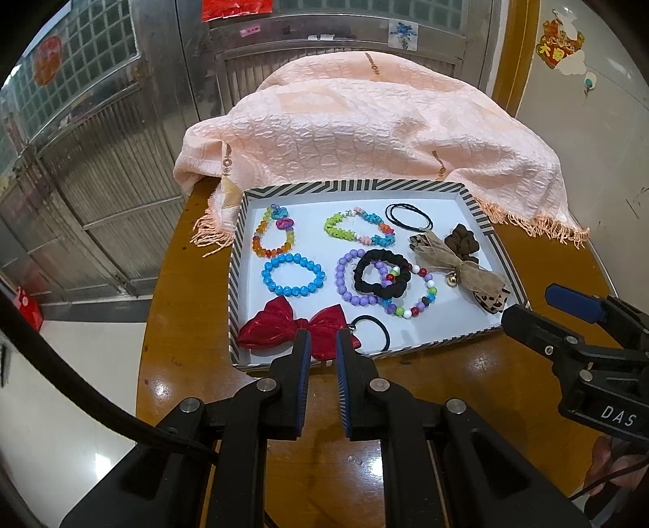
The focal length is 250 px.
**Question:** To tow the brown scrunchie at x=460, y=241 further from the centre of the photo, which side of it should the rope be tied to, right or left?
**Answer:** right

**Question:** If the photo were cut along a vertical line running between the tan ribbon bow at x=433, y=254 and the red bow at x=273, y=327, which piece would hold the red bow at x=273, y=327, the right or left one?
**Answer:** left

